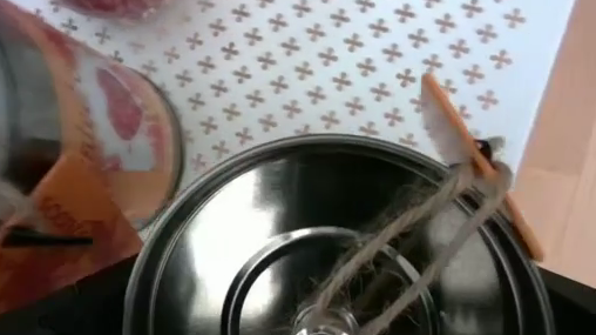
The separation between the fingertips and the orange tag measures 0.073 meters.
